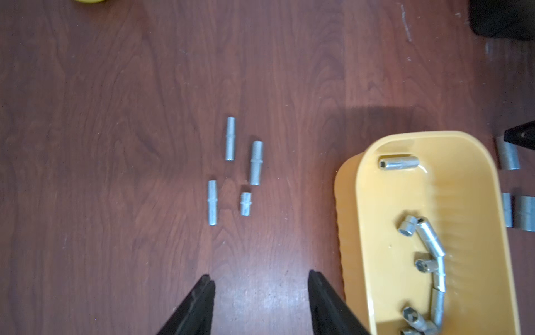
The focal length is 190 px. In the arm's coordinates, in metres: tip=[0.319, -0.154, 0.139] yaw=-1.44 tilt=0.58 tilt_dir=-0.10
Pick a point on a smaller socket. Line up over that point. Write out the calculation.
Smaller socket: at (246, 203)
Going straight down, the gripper lands at: (248, 225)
Offset right in the picture: about -0.004 m
Offset up in the picture: about 0.026 m
Picture right, in the arm's axes = (cos(yaw), sin(yaw)) = (cos(-1.44), sin(-1.44)) = (0.130, -0.991)
Picture up, in the arm's axes = (-sin(yaw), cos(yaw)) = (0.991, 0.130)
Move = offset right * picture right + offset up * picture up = -0.004 * (0.130, -0.991) + 0.026 * (0.991, 0.130) = (0.025, 0.007) m
Target = tip + move = (0.319, -0.154) + (0.025, 0.007) = (0.344, -0.147) m
Length of the move = sqrt(0.025^2 + 0.007^2) = 0.026 m
Already lined up (within 0.02 m)? 0.026 >= 0.02, so no
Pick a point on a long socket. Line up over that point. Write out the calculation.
Long socket: at (212, 184)
Going straight down, the gripper lands at: (248, 225)
Offset right in the picture: about -0.041 m
Offset up in the picture: about 0.046 m
Picture right, in the arm's axes = (cos(yaw), sin(yaw)) = (cos(-1.44), sin(-1.44)) = (0.130, -0.991)
Picture up, in the arm's axes = (-sin(yaw), cos(yaw)) = (0.991, 0.130)
Move = offset right * picture right + offset up * picture up = -0.041 * (0.130, -0.991) + 0.046 * (0.991, 0.130) = (0.040, 0.047) m
Target = tip + move = (0.319, -0.154) + (0.040, 0.047) = (0.359, -0.107) m
Length of the move = sqrt(0.040^2 + 0.047^2) = 0.062 m
Already lined up (within 0.02 m)? 0.062 >= 0.02, so no
